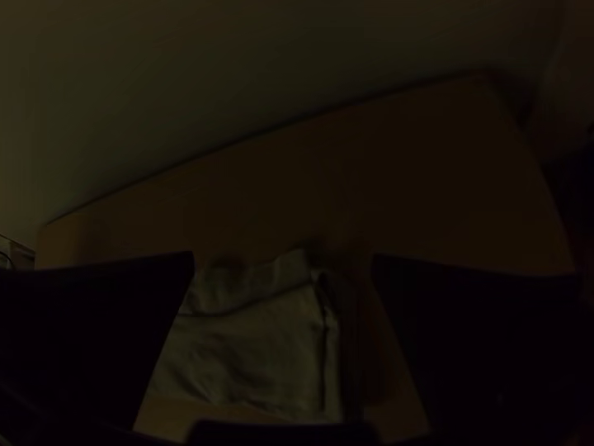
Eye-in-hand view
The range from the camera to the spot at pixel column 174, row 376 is 355 mm.
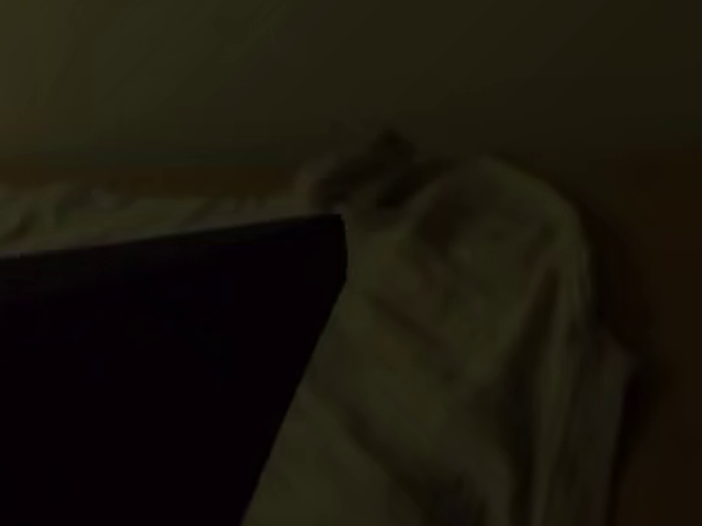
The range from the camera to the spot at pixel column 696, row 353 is 315 mm.
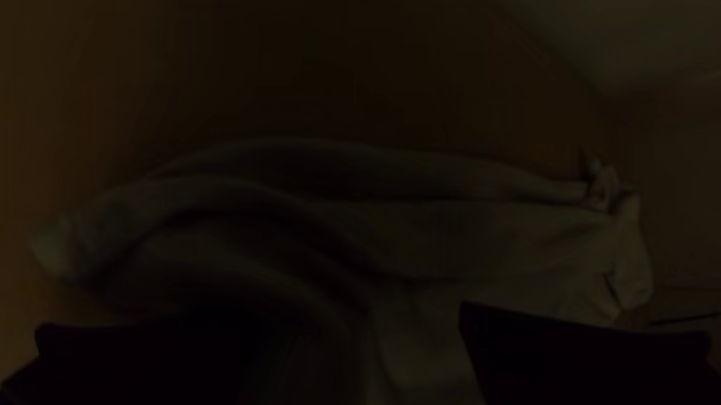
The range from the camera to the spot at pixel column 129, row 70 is 97 mm.
